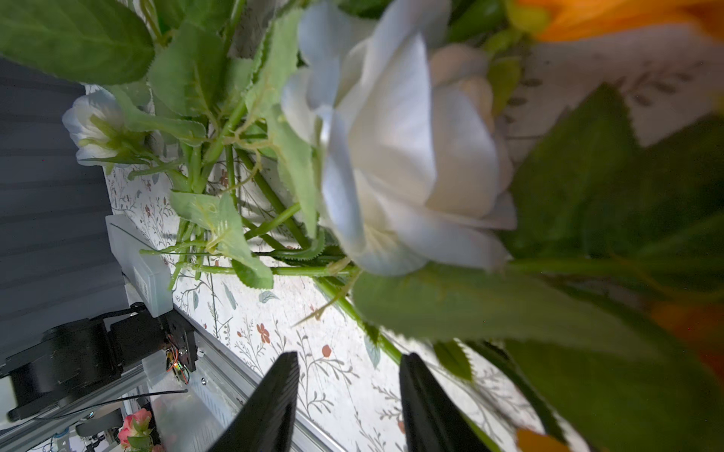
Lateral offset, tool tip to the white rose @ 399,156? 0.9 centimetres to the right
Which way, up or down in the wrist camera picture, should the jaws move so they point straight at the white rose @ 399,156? up
